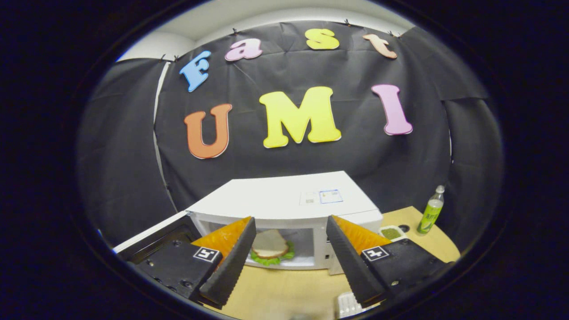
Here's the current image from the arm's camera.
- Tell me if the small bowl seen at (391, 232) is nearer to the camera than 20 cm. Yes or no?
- no
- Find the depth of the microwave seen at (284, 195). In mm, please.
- 336 mm
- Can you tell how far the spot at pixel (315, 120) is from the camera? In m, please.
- 0.612 m
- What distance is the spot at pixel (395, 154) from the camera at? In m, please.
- 0.535 m
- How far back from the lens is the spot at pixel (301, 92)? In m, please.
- 0.605 m
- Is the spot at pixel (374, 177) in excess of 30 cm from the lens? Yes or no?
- yes
